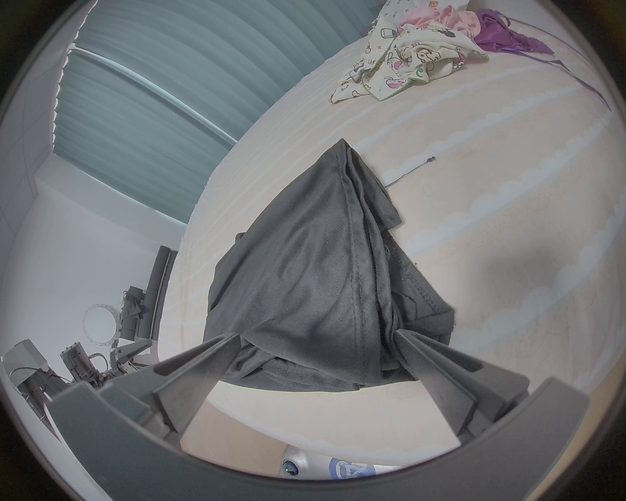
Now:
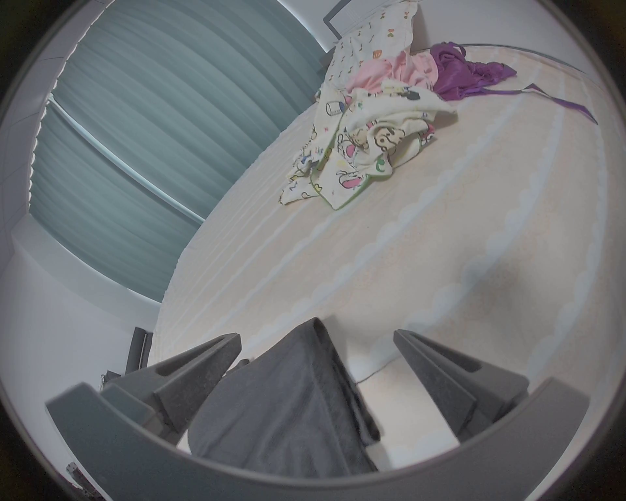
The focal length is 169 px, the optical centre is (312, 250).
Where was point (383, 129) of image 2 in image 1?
[424, 49]
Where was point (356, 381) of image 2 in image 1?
[385, 184]
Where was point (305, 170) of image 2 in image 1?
[356, 77]
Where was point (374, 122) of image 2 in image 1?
[418, 44]
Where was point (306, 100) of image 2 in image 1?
[357, 35]
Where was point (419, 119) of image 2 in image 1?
[452, 49]
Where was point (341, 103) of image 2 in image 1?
[394, 31]
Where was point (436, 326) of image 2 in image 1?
[449, 148]
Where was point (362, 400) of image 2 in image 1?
[388, 196]
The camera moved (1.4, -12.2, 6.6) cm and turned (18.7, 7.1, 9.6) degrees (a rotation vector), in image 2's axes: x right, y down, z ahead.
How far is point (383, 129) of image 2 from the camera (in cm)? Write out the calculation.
In image 1: (424, 49)
Lens distortion: too large to triangulate
Depth by eye ≈ 15.9 cm
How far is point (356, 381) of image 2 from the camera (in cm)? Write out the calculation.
In image 1: (385, 184)
Lens distortion: too large to triangulate
Depth by eye ≈ 10.7 cm
